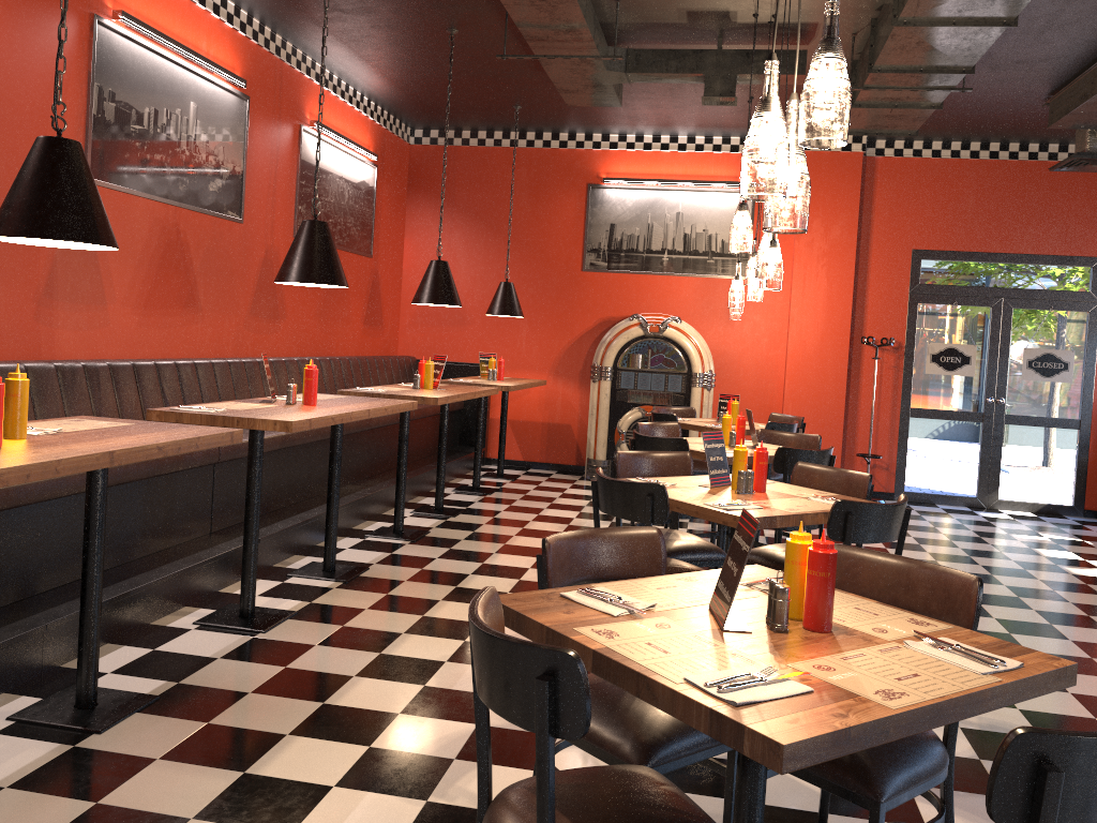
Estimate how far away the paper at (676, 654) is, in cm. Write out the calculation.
Edge pixels: (577, 627), (774, 664)
Actual size ≈ 43.2 cm
Size in pixels = √((774 - 577)² + (664 - 627)²) = 200 px
Focal length ≈ 950 px
Distance = focal length · actual size / size in pixels = 950 · 43.2 / 200 = 205.2 cm
